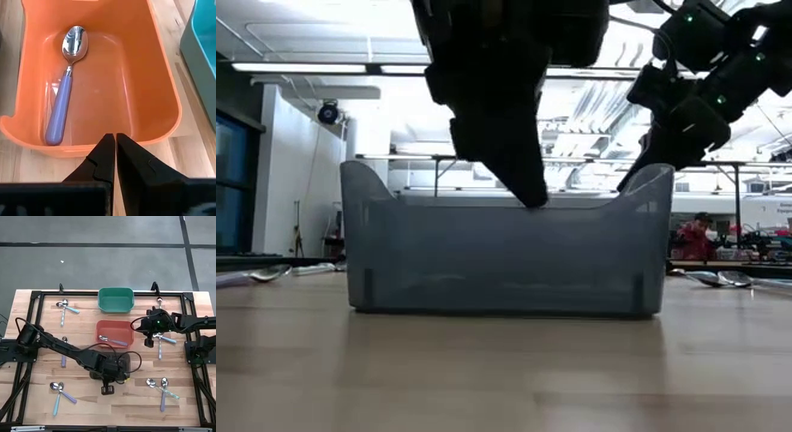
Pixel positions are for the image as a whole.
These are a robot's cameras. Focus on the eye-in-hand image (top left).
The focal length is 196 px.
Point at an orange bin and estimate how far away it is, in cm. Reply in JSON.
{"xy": [165, 90], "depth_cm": 17.9}
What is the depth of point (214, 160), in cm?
22.7
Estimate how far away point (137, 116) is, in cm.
23.2
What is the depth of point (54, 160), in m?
0.209
